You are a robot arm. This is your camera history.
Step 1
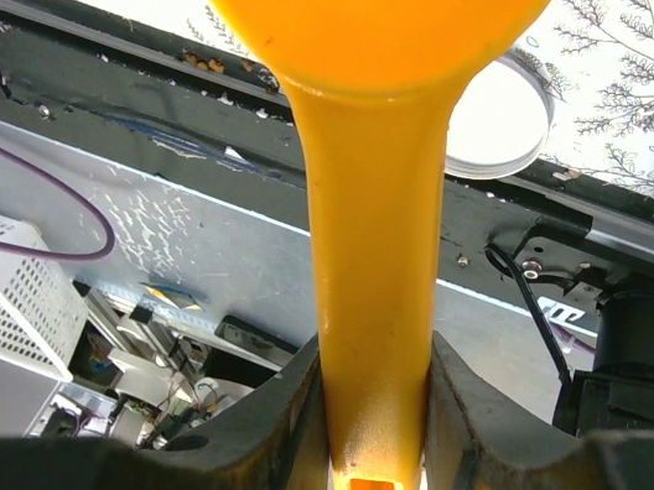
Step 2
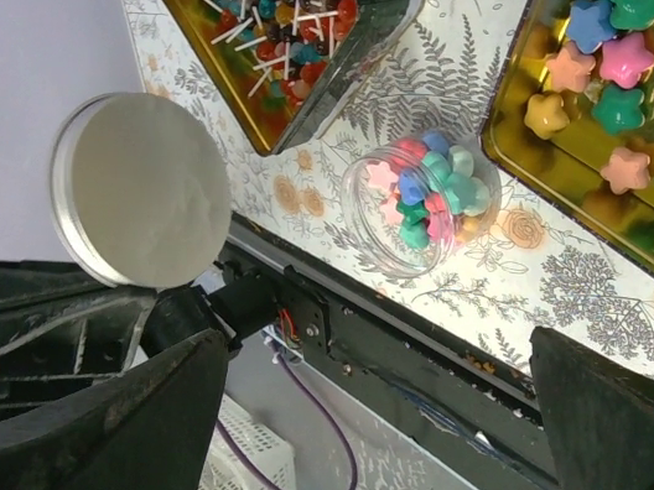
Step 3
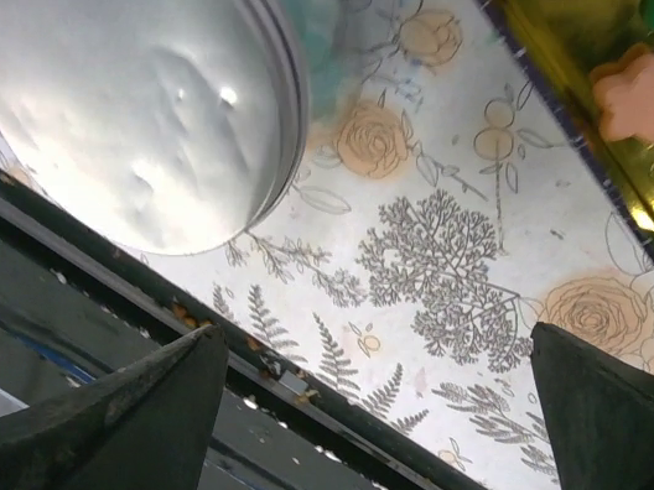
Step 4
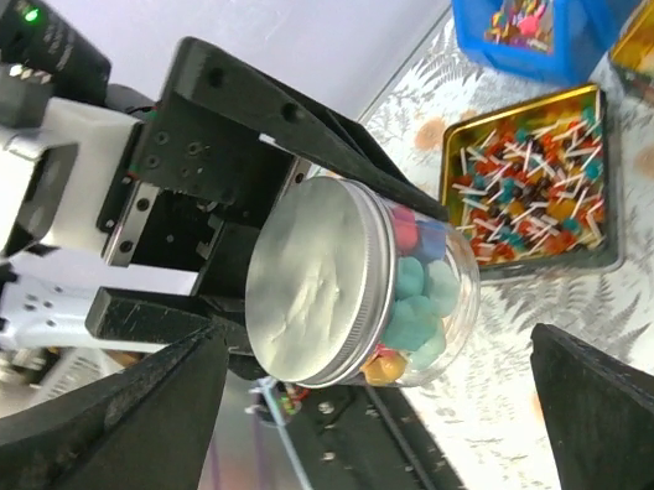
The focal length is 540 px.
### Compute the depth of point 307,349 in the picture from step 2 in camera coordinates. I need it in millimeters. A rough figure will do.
around 612mm

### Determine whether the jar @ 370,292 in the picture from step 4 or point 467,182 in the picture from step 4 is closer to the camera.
the jar @ 370,292 in the picture from step 4

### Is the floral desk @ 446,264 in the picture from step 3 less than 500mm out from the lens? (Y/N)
Y

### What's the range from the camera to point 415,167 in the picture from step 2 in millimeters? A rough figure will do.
around 327mm

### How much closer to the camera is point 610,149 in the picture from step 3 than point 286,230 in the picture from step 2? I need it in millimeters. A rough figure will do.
391mm

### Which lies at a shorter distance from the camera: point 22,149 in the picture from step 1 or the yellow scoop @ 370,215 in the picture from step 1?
the yellow scoop @ 370,215 in the picture from step 1

